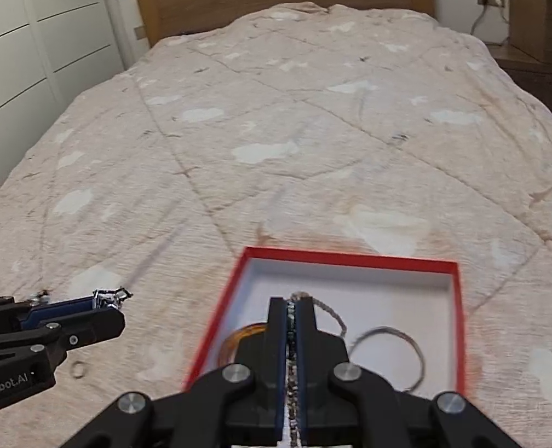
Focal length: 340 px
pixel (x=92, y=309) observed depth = 181 millimetres.
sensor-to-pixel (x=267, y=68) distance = 932 millimetres.
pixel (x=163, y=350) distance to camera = 294 millimetres.
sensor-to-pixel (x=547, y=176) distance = 351 millimetres.
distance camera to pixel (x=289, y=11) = 1209 millimetres.
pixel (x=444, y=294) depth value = 283 millimetres.
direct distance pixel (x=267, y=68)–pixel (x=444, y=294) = 861 millimetres.
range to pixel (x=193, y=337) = 300 millimetres.
